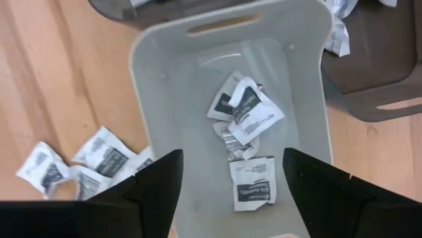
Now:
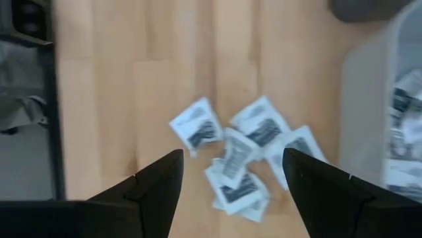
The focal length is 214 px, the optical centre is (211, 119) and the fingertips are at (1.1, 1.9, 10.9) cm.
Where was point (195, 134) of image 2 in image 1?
[45, 178]
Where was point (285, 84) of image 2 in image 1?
[118, 111]
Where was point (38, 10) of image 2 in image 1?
out of view
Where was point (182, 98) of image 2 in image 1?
[23, 146]
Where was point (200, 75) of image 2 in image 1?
[33, 119]
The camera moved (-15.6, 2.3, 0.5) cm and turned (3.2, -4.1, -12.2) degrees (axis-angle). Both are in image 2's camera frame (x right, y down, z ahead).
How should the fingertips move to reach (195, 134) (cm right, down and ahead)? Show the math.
Same point in image 1: (45, 178)
Lens distortion: small
Without the rotation = (45, 178) rotated by (-3.2, 4.1, 12.2) degrees = (57, 154)
Shift in x = 57 − 195 = -138 px
Pixels from centre = 57 − 211 = -154 px
Depth = (focal length × move right − pixels from centre × move ahead) / shift = (214 × (-15.6) − (-154) × 0.5) / (-138) = (-3338.4 − (-77)) / (-138) = -3261.4 / (-138) = 23.6 cm
Right of the camera = (x − centre x) × depth / focal length = (195 − 211) × 23.6 / 214 = -1.8 cm
Down from the camera = (y − centre y) × depth / focal length = (134 − 119) × 23.6 / 214 = 1.7 cm
From the fingertips = (right, down, depth) − fingertips = (-1.8, 1.7, 23.6) − (1.1, 1.9, 10.9) = (-2.9, -0.2, 12.7) cm
Would the fingertips close on that exact spot? no
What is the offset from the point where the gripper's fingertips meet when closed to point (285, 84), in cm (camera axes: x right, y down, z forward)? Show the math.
Same point in image 1: (118, 111)
Lens distortion: small
Without the rotation = (118, 111) rotated by (-3.2, 4.1, 12.2) degrees = (138, 106)
Shift in x = 138 − 285 = -147 px
Pixels from centre = 138 − 211 = -73 px
Depth = (focal length × move right − pixels from centre × move ahead) / shift = (214 × (-15.6) − (-73) × 0.5) / (-147) = (-3338.4 − (-36.5)) / (-147) = -3301.9 / (-147) = 22.5 cm
Right of the camera = (x − centre x) × depth / focal length = (285 − 211) × 22.5 / 214 = 7.8 cm
Down from the camera = (y − centre y) × depth / focal length = (84 − 119) × 22.5 / 214 = -3.7 cm
From the fingertips = (right, down, depth) − fingertips = (7.8, -3.7, 22.5) − (1.1, 1.9, 10.9) = (6.7, -5.6, 11.6) cm
Would the fingertips close on that exact spot? no
